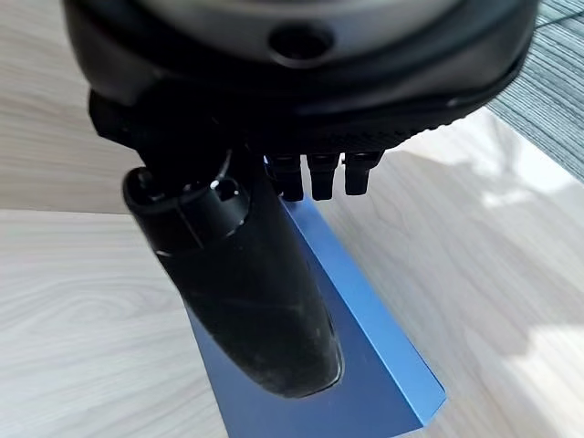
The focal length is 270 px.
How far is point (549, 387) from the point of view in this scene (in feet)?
0.492

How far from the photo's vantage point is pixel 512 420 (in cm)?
16.1

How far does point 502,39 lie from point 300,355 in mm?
88

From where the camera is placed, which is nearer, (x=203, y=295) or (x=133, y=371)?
(x=203, y=295)

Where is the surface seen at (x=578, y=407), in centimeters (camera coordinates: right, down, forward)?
(15.0, 9.4, 14.1)

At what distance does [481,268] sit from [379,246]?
0.066 m

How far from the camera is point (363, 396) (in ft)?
0.393

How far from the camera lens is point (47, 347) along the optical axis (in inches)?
10.44

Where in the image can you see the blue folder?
(383, 366)

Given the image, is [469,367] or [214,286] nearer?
[214,286]

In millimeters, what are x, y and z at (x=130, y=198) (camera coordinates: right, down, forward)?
(-35, -6, 61)

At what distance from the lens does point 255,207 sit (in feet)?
0.214

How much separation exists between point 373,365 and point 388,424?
0.022 m

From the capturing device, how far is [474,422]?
0.572 ft

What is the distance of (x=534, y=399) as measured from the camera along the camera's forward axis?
15.4 cm

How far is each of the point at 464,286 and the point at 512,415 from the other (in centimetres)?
7.6

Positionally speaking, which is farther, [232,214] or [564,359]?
[564,359]

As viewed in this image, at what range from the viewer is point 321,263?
0.431ft
